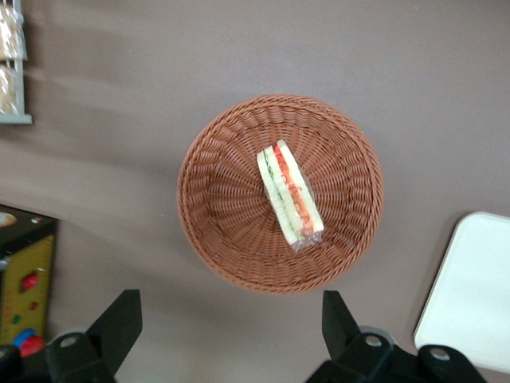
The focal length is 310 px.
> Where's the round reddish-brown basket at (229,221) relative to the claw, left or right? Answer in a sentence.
With the gripper as reference, the round reddish-brown basket at (229,221) sits to the left.
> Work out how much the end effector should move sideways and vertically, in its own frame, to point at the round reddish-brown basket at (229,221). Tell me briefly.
Move 31 millimetres to the left and 43 millimetres down.
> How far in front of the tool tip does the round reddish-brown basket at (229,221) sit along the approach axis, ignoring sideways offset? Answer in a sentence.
Projected onto the approach axis, the distance from the fingertips to the round reddish-brown basket at (229,221) comes to 328 millimetres.
